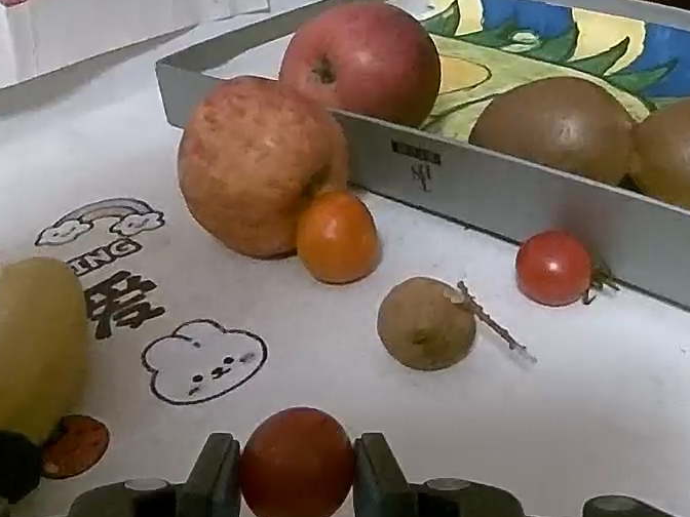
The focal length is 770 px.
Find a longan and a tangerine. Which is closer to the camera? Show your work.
Longan: at (427, 323), depth ≈ 22.0 cm
Tangerine: at (337, 236), depth ≈ 26.4 cm
Depths: 22.0 < 26.4
Answer: longan
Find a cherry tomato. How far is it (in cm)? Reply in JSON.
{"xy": [296, 467], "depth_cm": 13.2}
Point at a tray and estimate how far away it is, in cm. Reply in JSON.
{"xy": [597, 221], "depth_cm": 24.2}
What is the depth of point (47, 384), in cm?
20.8
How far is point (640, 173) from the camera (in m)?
0.264
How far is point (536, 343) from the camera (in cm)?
23.7
